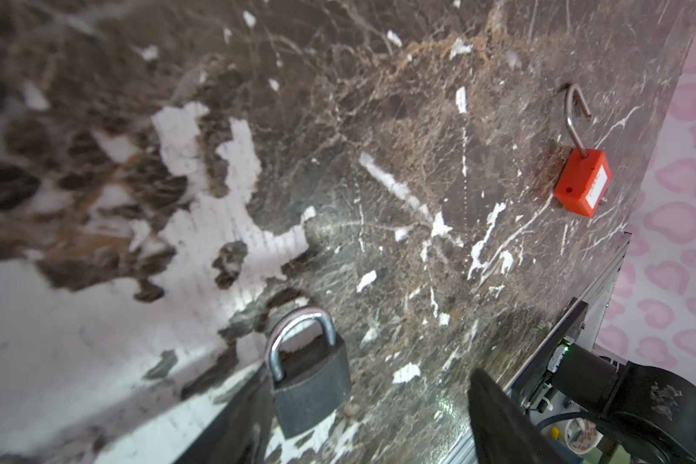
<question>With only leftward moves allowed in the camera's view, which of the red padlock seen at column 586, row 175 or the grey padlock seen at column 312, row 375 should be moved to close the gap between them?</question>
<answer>the red padlock</answer>
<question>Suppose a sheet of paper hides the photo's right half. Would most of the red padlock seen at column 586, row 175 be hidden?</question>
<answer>yes</answer>
